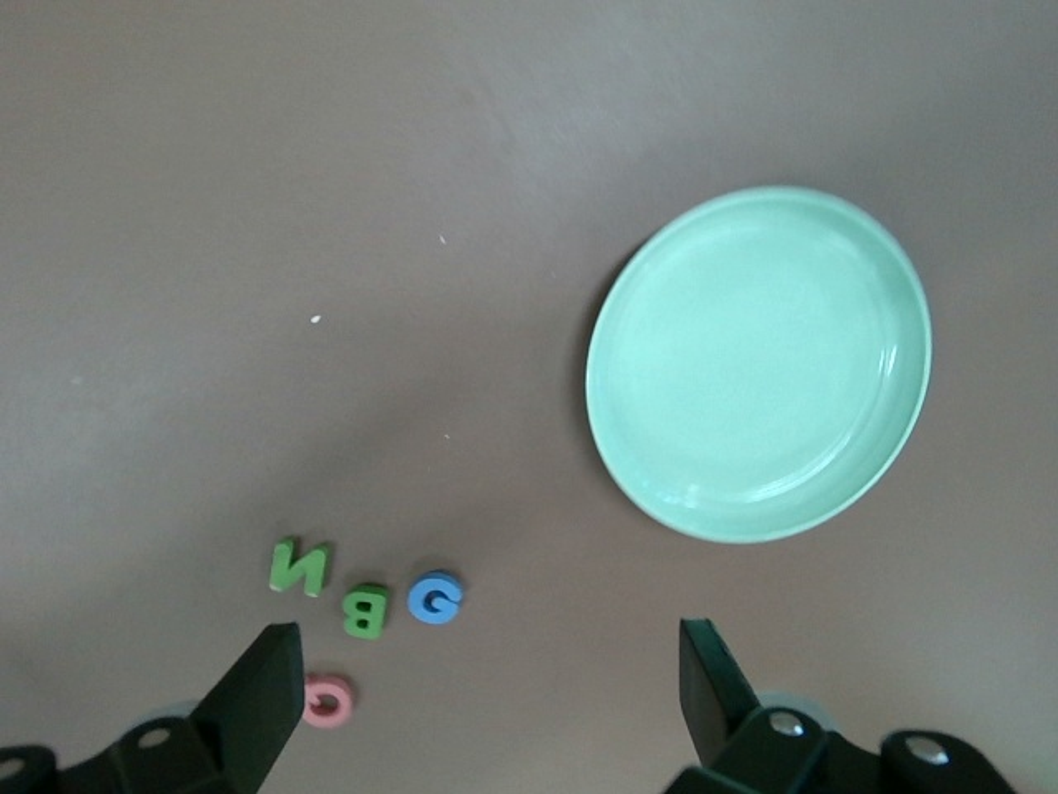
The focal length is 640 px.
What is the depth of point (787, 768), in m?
0.09
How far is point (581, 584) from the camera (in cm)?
40.3
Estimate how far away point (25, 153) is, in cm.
31.5
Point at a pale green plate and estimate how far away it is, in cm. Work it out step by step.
Position in the image: (759, 363)
Opposite edges: (627, 495), (889, 233)
Apparent size = sqrt((889 - 627)**2 + (495 - 233)**2) = 371 px
Actual size ~ 20.0 cm
Distance from the camera = focal length * actual size / apparent size = 640 * 20.0 / 371 = 34.5 cm
